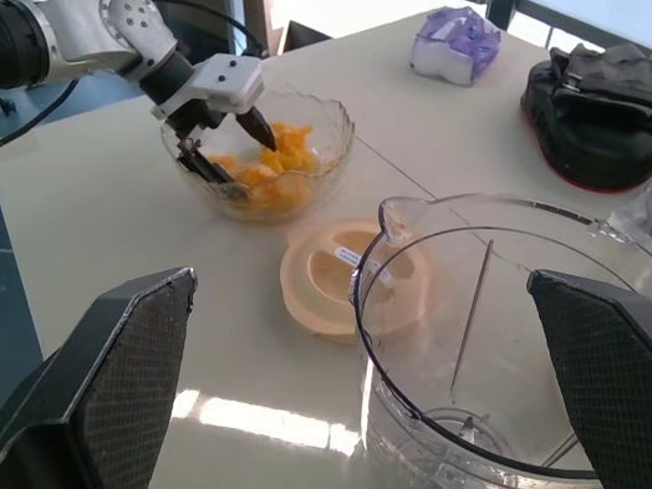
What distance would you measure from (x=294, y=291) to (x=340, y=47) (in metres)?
0.516

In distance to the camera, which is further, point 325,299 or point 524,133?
point 524,133

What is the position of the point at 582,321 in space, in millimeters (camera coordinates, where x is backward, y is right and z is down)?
(-83, 43, 13)

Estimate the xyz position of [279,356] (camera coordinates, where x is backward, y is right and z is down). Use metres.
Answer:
(-0.373, -0.035, 0.085)

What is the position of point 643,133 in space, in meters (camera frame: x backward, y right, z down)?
(-0.498, 0.321, -0.112)

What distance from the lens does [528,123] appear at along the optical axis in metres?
0.611

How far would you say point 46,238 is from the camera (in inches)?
18.66

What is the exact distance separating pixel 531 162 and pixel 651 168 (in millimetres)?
115

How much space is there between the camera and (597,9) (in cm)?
90.6

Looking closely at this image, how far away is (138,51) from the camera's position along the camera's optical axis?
38.6 cm

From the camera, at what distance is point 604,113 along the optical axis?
51.3 cm

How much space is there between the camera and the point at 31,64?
336 mm

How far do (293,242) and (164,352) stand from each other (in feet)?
1.126

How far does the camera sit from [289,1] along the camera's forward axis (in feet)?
4.951

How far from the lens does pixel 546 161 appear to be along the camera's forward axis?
55.7cm

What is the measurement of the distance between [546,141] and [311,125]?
259 mm

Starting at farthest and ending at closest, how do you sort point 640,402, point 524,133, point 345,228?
point 524,133
point 345,228
point 640,402

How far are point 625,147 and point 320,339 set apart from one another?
0.369m

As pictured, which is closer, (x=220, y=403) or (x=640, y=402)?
(x=640, y=402)

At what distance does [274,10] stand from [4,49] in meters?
1.308

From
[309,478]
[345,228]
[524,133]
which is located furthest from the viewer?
[524,133]

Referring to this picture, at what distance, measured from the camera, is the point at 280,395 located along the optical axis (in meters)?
0.352

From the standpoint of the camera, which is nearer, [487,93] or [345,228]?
[345,228]
